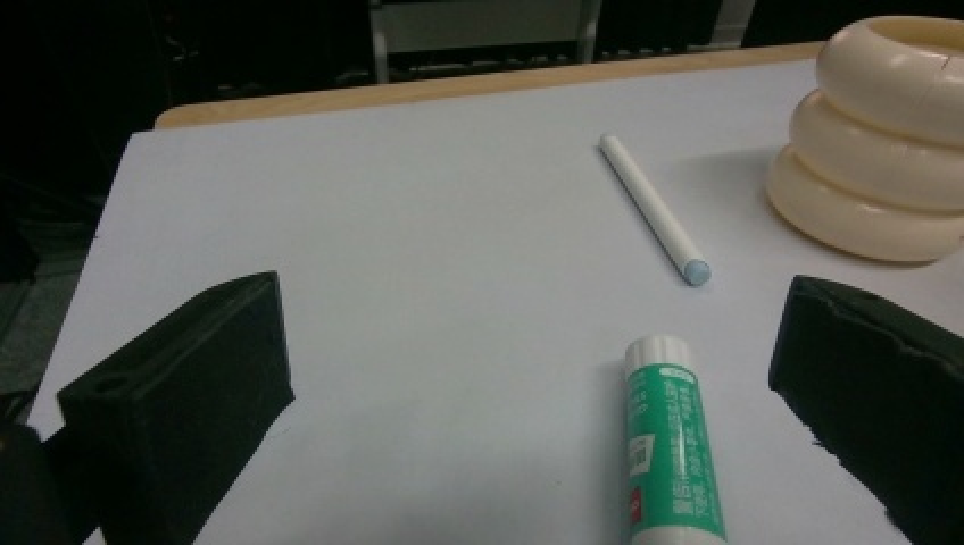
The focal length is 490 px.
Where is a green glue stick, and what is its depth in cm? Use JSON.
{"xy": [674, 498], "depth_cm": 13.4}
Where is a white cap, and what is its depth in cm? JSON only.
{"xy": [658, 348], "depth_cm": 17.6}
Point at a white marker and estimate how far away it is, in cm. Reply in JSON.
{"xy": [674, 239], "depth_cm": 25.0}
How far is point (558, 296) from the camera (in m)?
0.230
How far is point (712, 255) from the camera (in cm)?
25.7
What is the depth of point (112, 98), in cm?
114.6
